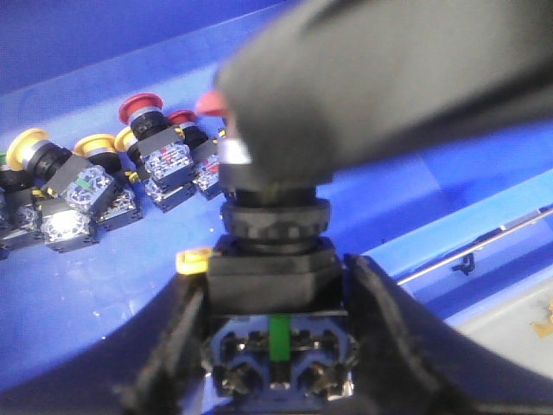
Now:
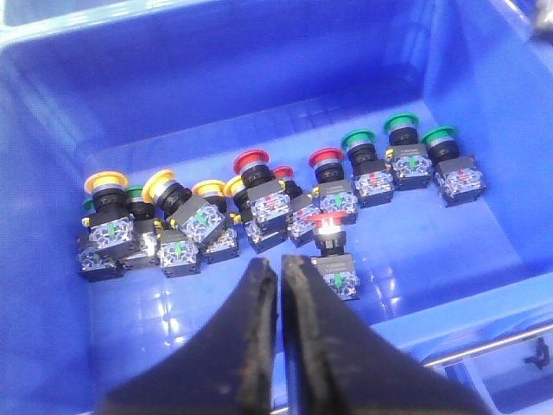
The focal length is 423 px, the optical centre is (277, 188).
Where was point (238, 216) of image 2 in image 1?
[135, 174]
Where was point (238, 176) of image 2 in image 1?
[128, 127]
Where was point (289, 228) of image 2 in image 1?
[194, 181]
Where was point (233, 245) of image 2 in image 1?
[132, 207]
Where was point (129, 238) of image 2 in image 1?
[0, 215]
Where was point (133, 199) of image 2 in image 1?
[3, 167]
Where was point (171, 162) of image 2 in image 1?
[49, 116]
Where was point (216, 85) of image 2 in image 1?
[87, 16]
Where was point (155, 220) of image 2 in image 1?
[34, 190]
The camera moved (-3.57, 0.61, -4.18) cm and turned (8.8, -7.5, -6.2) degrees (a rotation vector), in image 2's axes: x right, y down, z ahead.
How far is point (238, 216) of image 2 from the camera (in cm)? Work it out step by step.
In image 1: (135, 174)
Lens distortion: small
Without the rotation = (135, 174) rotated by (-8.8, 7.5, 6.2) degrees = (193, 227)
Disparity in x = 193 - 238 = -45 px
Pixels from centre = 193 - 277 = -84 px
Depth = (focal length * move right - pixels from centre * move ahead) / disparity = (423 * (-3.57) - (-84) * (-4.18)) / (-45) = (-1510.11 - 351.12) / (-45) = -1861.23 / (-45) = 41.4 cm
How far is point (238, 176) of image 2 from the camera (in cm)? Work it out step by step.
In image 1: (128, 127)
Lens distortion: small
Without the rotation = (128, 127) rotated by (-8.8, 7.5, 6.2) degrees = (193, 181)
Disparity in x = 193 - 238 = -45 px
Pixels from centre = 193 - 277 = -84 px
Depth = (focal length * move right - pixels from centre * move ahead) / disparity = (423 * (-3.57) - (-84) * (-4.18)) / (-45) = (-1510.11 - 351.12) / (-45) = -1861.23 / (-45) = 41.4 cm
